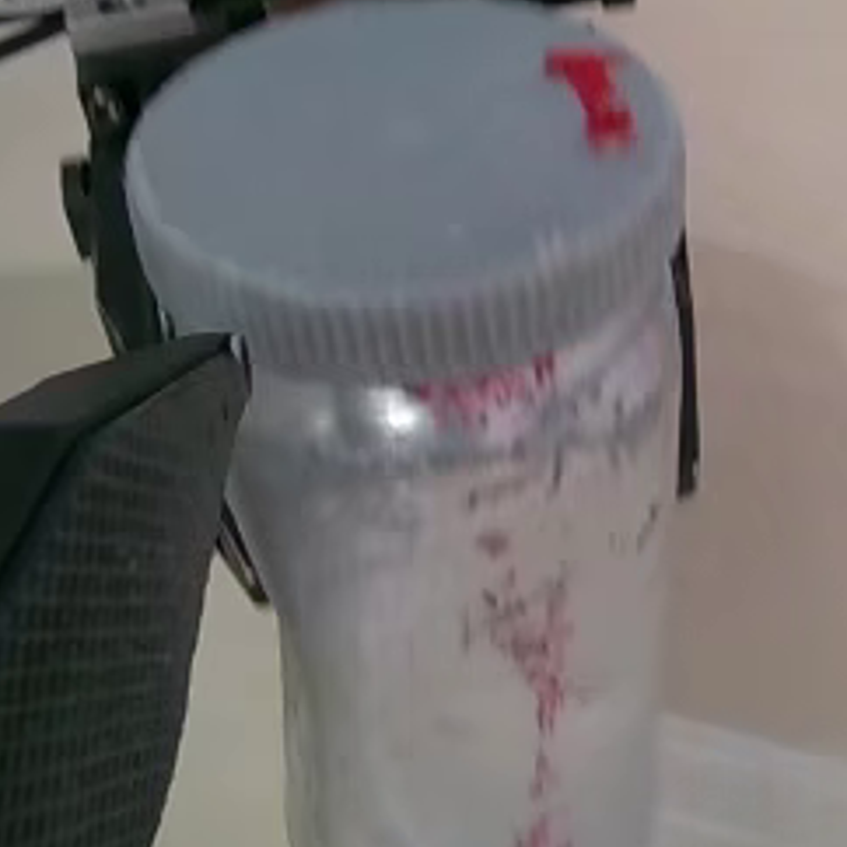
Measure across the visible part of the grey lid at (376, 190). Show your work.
Actual size ≈ 4.4 cm
Endpoints: (131, 190), (680, 190)
Apparent size = 680 - 131 = 549 px
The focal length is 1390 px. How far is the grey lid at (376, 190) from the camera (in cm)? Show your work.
Depth = focal length * actual size / apparent size = 1390 * 4.4 / 549 = 11.1 cm
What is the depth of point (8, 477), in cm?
7.1
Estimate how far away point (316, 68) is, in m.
0.12
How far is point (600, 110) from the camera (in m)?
0.12
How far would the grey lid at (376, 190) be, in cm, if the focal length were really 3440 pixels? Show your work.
Depth = focal length * actual size / apparent size = 3440 * 4.4 / 549 = 27.6 cm
